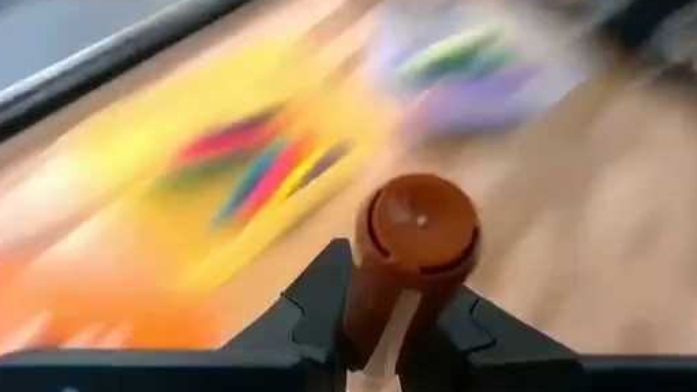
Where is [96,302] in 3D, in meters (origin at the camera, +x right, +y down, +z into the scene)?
(-0.164, 0.069, 0.280)

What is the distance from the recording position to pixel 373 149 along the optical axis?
0.422m

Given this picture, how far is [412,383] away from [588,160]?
0.494m

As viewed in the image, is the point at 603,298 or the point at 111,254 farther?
the point at 603,298

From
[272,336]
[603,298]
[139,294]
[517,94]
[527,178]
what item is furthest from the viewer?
[517,94]

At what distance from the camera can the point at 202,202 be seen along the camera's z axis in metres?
0.341

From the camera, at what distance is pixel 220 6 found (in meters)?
0.486

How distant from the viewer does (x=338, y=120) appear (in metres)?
0.433

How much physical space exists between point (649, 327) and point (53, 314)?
458 millimetres

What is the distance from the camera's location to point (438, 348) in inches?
2.71

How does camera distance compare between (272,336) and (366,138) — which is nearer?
(272,336)

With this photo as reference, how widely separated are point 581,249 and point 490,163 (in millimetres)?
116

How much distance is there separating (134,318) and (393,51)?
39.6 centimetres

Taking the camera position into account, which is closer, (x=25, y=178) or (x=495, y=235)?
(x=25, y=178)

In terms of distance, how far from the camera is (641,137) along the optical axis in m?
0.553

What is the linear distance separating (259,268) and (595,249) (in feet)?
1.028

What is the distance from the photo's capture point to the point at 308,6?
0.536 m

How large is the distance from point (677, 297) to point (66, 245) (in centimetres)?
51.2

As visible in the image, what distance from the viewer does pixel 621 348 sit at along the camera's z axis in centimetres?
36.5

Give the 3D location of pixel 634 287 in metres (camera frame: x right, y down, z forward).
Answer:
(0.259, 0.082, 0.407)

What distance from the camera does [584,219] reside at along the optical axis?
1.452ft

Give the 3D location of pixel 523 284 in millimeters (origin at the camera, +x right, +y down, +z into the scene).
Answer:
(146, 74, 377)

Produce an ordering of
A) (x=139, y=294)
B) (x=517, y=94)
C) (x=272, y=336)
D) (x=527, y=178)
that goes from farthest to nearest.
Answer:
(x=517, y=94), (x=527, y=178), (x=139, y=294), (x=272, y=336)
